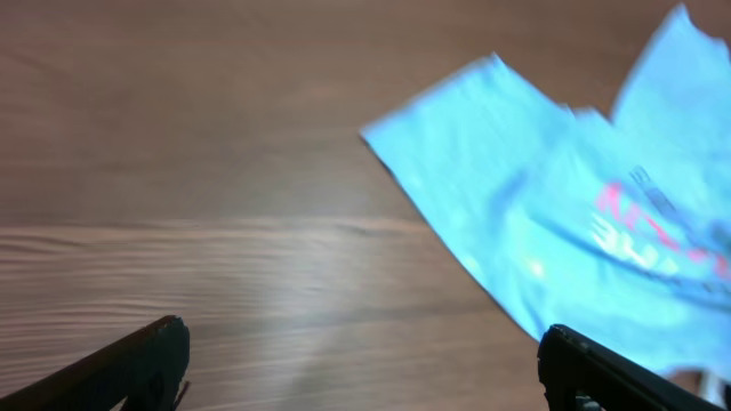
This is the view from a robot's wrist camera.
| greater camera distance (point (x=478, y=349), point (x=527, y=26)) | point (x=527, y=26) |
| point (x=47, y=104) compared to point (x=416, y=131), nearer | point (x=47, y=104) |
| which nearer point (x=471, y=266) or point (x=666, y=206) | point (x=471, y=266) |
